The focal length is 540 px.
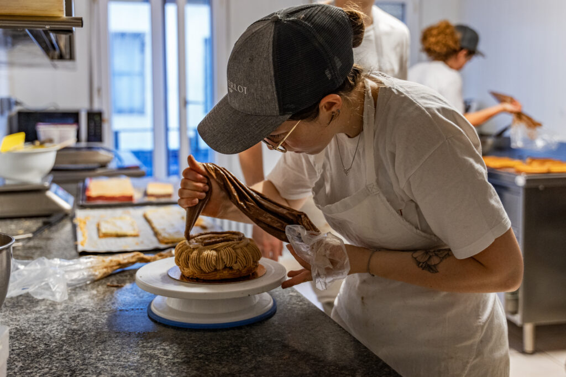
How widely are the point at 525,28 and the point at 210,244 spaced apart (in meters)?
4.28

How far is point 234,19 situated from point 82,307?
178 inches

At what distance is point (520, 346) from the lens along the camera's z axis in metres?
3.23

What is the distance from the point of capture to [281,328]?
1.14 m

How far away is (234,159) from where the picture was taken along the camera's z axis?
5469 mm

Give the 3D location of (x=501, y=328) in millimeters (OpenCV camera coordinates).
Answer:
(540, 347, 1328)

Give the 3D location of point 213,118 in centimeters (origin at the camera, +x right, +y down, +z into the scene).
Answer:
(-14, -14, 111)

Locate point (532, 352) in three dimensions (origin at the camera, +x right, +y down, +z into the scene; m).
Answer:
(1.46, 0.96, 3.15)

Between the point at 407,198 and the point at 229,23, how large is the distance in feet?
15.0

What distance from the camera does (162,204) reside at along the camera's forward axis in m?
2.43

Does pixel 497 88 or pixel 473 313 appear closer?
pixel 473 313

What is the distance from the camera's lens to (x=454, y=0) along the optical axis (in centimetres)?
568

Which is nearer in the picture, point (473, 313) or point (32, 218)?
point (473, 313)

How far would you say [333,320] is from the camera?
119 centimetres

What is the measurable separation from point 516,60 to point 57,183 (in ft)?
12.8

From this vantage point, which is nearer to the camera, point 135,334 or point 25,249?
point 135,334

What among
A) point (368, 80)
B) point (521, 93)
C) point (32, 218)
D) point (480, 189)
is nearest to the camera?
point (480, 189)

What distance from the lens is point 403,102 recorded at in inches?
44.2

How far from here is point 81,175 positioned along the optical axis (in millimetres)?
2990

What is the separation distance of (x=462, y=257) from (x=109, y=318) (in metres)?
0.76

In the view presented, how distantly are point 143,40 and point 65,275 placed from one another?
439 centimetres

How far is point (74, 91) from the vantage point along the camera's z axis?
203 inches

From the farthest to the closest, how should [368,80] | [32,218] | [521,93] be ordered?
[521,93], [32,218], [368,80]
